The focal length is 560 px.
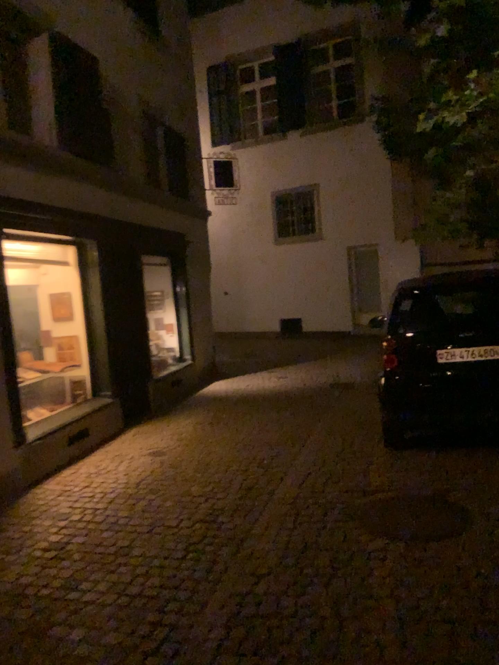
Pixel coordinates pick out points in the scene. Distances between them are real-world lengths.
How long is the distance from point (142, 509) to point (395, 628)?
2.12 m

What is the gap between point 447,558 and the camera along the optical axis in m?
3.03

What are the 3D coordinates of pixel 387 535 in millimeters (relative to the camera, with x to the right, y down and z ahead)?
(844, 1276, 3385)

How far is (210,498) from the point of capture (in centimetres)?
420

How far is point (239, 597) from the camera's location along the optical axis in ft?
9.47

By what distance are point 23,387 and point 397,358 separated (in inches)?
129

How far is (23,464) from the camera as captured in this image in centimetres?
468

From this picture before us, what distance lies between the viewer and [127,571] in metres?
3.21

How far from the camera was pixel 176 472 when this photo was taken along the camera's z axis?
15.7ft

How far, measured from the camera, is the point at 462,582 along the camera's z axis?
2787 millimetres

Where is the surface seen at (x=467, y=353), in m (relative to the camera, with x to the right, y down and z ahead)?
(1.84, 0.24, 4.67)

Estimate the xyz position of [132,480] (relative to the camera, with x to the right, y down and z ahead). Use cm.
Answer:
(-96, 129, 464)

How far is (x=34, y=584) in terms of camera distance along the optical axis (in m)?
3.12

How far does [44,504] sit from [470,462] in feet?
10.8

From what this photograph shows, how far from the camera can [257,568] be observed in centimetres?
315
